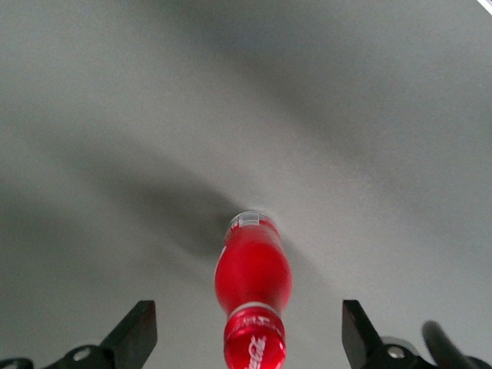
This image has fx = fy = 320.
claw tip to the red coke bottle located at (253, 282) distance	0.7 in.
